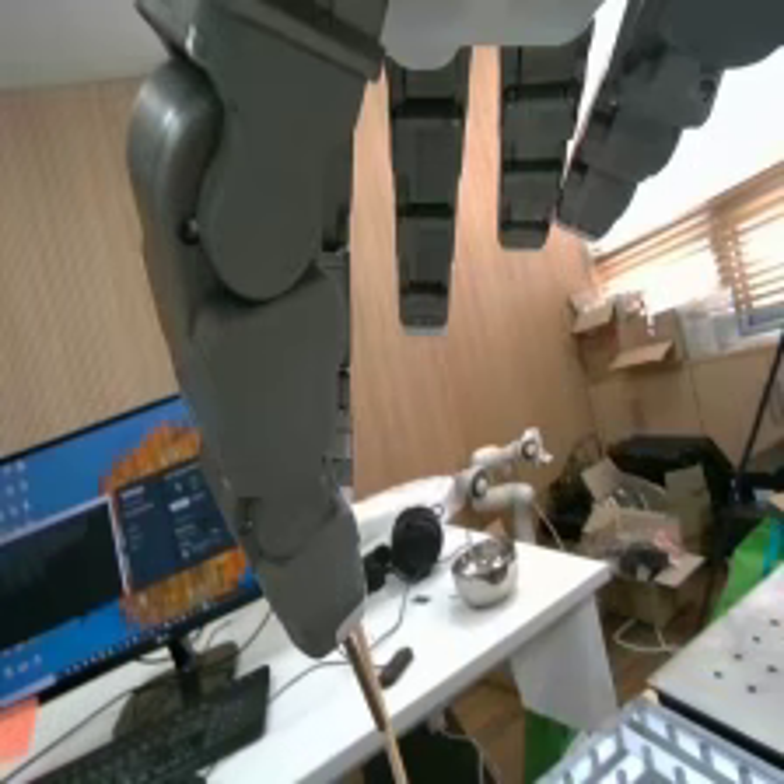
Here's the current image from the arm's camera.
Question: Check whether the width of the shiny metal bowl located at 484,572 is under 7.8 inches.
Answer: Yes

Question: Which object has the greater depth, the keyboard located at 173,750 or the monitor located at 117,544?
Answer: The monitor

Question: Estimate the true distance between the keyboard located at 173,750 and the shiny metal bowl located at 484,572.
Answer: Approx. 19.3 inches

